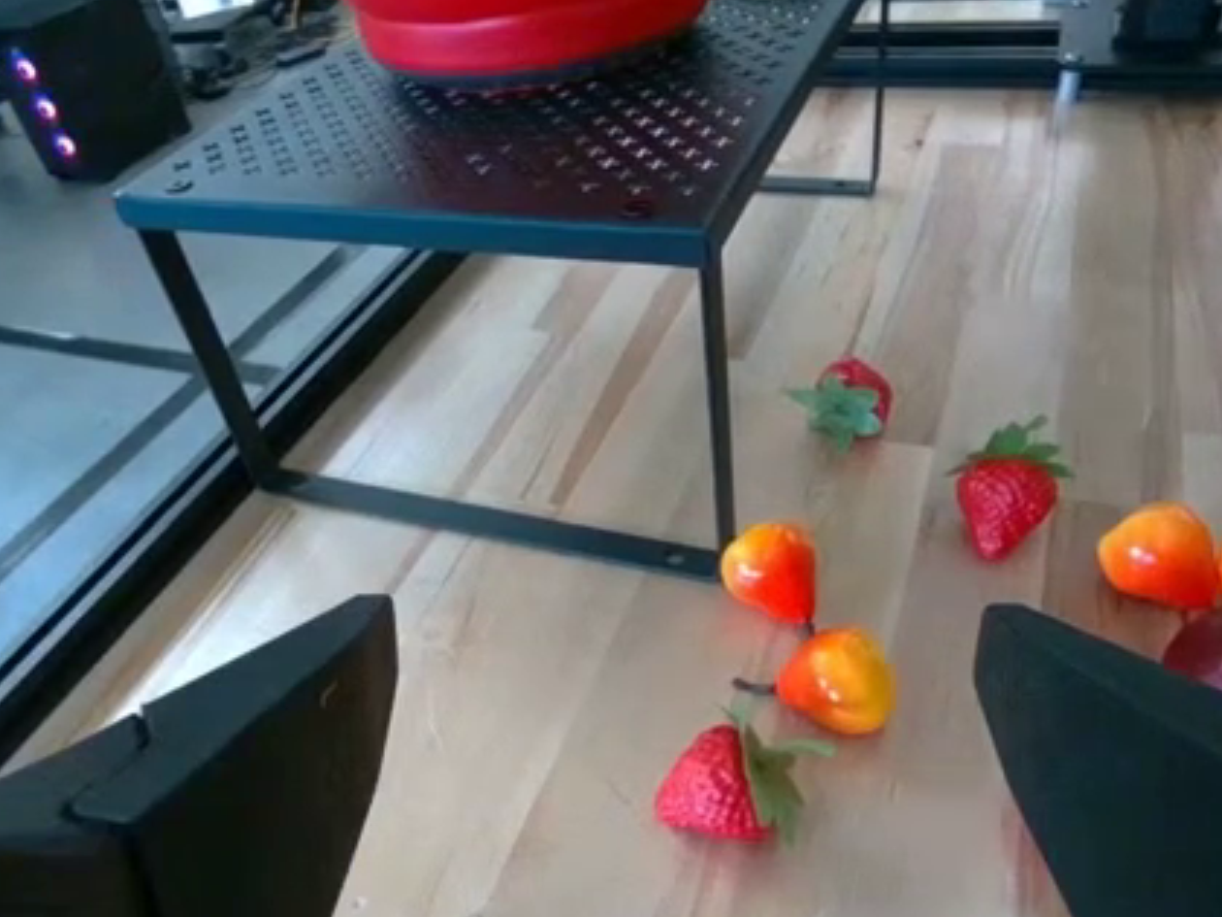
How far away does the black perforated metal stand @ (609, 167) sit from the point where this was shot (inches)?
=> It's 11.4 inches away.
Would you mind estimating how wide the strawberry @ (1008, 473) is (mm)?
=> Just about 41 millimeters.
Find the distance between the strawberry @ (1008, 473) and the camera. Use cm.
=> Around 32.3 centimeters.
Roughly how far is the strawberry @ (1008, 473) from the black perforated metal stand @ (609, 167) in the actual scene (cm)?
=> Roughly 16.9 centimeters in a straight line.
